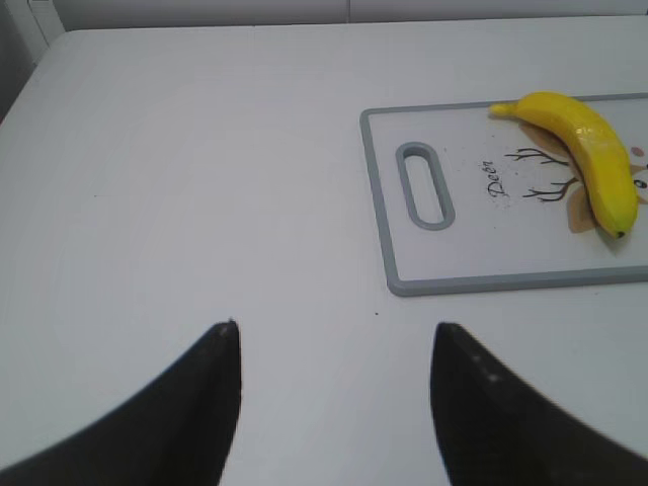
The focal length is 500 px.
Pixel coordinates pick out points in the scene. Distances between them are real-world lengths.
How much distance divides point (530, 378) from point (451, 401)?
10.96 inches

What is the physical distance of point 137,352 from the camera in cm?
36.4

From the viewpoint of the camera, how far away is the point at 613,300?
0.385 m

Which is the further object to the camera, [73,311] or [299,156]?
[299,156]

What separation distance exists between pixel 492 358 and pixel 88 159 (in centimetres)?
49.0

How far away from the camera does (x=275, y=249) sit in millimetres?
421

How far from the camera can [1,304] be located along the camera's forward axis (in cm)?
38.6

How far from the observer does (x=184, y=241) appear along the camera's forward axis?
429mm

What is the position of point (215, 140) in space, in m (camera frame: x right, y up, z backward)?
(-0.115, 0.091, -0.512)

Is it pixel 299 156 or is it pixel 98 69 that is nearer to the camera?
pixel 299 156

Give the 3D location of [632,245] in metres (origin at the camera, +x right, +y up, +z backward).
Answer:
(0.250, -0.014, -0.411)

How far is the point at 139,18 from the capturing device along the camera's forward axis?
68.1cm

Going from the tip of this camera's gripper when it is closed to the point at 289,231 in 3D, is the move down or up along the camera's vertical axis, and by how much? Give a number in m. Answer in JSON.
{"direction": "up", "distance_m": 0.030}

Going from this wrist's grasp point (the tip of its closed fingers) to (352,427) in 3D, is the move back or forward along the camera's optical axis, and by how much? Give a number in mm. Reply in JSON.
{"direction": "forward", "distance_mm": 208}

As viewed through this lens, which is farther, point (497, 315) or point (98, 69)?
point (98, 69)

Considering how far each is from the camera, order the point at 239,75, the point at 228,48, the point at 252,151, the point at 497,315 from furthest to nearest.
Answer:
the point at 228,48 → the point at 239,75 → the point at 252,151 → the point at 497,315

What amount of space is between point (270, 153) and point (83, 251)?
0.630ft

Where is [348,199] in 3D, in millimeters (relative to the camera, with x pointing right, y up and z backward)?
(20, 26, -456)

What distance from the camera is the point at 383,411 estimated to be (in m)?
0.333

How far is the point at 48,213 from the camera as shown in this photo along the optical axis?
1.488 feet

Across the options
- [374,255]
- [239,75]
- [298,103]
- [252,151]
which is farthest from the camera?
[239,75]

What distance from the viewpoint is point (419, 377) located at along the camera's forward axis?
348 millimetres

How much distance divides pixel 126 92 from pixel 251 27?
189mm

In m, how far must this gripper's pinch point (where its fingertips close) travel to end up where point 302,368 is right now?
0.244

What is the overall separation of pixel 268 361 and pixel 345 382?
5.7 centimetres

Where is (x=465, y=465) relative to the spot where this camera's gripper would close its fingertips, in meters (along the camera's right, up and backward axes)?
(0.024, -0.013, 0.024)

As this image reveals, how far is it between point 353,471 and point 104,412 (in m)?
0.170
